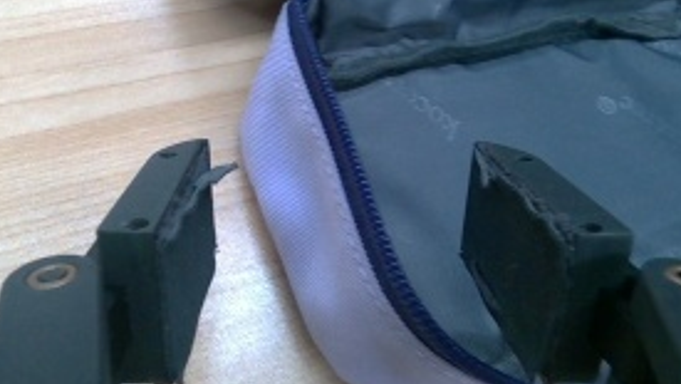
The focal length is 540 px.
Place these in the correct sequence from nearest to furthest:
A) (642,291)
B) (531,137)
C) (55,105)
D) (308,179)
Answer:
(642,291), (308,179), (55,105), (531,137)

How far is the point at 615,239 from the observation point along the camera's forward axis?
0.254 feet

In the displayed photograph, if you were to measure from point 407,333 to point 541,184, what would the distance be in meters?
0.04

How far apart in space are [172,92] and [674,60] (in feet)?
0.58

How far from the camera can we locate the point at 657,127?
0.19 meters

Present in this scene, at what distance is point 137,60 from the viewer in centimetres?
15.6

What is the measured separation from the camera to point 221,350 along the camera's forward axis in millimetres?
128

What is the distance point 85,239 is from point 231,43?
7.5 centimetres

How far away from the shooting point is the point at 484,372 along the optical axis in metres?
0.09

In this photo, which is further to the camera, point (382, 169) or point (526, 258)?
point (382, 169)

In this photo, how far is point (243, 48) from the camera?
0.17 m

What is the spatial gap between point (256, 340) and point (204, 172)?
0.166 ft

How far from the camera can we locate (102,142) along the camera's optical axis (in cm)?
14.3

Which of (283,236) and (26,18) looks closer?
(283,236)

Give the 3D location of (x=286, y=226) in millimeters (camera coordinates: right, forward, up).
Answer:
(-13, 130, -8)

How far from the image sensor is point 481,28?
7.07 inches

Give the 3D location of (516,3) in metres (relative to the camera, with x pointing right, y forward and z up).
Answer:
(0.059, 0.184, 0.063)

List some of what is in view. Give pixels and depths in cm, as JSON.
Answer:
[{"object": "case", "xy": [523, 105], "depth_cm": 17.6}]
